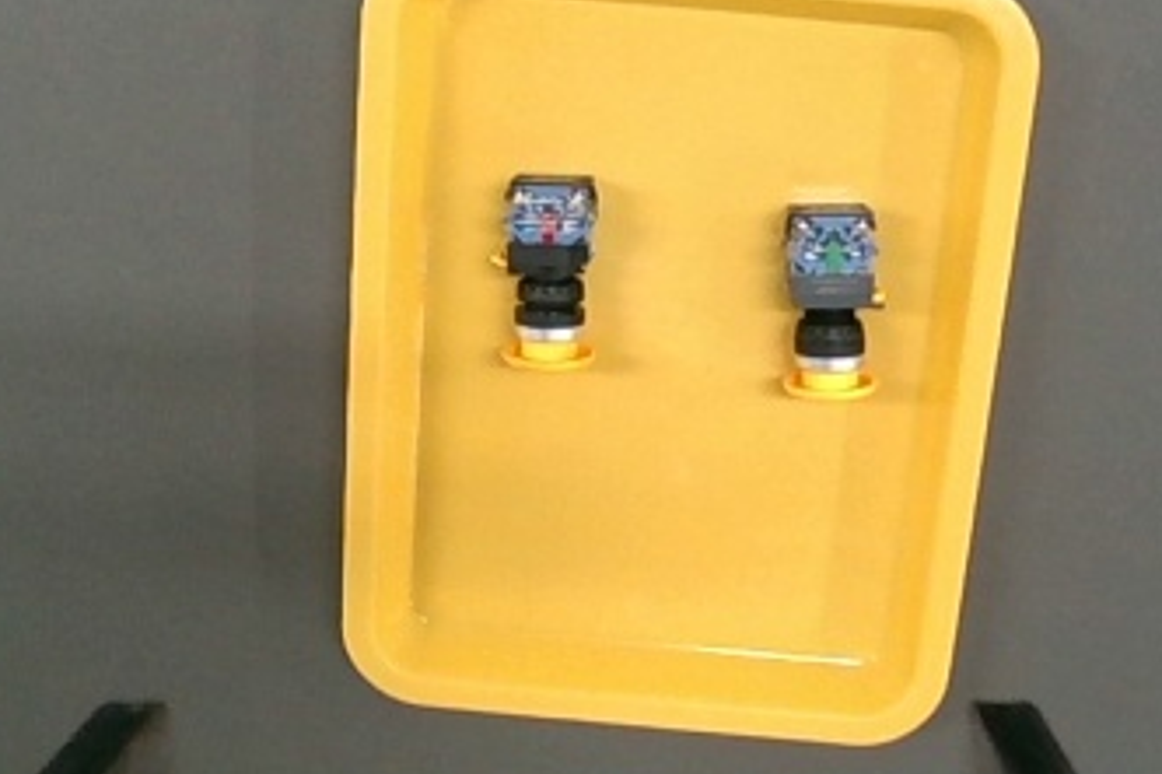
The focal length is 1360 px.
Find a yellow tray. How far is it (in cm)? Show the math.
Position in the image: (694, 551)
Opposite edges: (353, 311), (994, 367)
Size in the image = sqrt((994 - 353)^2 + (367 - 311)^2) = 643 px
True size ≈ 26.5 cm
Depth = focal length * true size / size in the image = 1360 * 26.5 / 643 = 56.0 cm
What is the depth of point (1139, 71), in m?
0.55
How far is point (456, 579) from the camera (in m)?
0.61
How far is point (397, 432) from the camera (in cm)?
58.2
